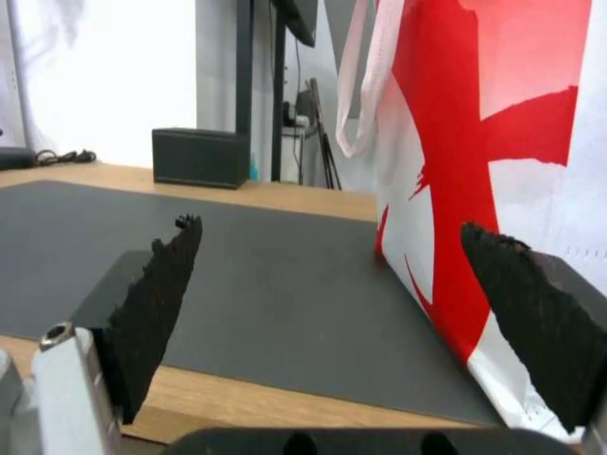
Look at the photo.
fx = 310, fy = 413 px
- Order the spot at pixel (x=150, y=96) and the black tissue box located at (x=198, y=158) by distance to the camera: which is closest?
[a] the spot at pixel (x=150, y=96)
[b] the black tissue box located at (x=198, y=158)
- b
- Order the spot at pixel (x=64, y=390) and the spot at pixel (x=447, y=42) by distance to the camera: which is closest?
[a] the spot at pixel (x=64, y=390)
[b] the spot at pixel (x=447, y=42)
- a
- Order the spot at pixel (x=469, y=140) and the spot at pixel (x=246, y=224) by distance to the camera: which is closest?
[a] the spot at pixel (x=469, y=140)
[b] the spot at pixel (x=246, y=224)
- a
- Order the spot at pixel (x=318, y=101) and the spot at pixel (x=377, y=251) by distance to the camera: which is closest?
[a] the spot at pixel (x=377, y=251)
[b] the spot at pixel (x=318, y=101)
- a
